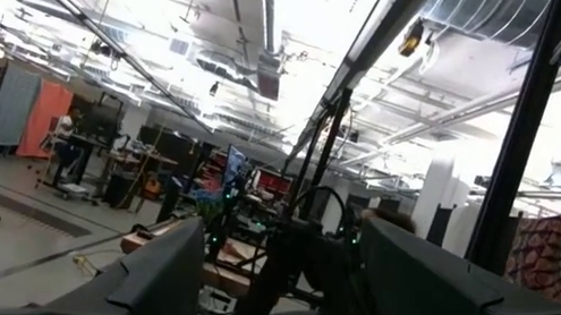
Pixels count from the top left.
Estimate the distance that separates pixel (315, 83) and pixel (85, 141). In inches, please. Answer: 134.6in
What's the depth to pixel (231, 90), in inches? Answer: 218.8in
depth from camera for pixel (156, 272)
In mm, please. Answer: 67mm
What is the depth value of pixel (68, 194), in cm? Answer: 497.8cm
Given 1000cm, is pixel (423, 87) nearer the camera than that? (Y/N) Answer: Y
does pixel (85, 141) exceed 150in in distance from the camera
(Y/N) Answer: Y
